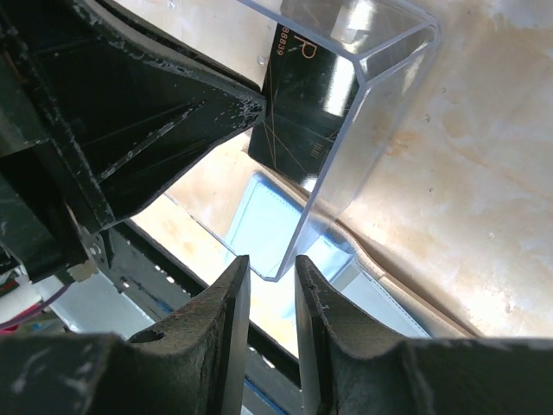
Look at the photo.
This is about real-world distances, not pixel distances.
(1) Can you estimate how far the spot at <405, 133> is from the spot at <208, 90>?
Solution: around 7.9 centimetres
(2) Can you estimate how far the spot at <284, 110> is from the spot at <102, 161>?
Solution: around 8.1 centimetres
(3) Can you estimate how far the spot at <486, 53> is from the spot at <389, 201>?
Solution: around 7.2 centimetres
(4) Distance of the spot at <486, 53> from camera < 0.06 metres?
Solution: no
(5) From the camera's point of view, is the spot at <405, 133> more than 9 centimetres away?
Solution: yes
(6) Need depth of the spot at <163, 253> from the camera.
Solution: around 37.4 centimetres
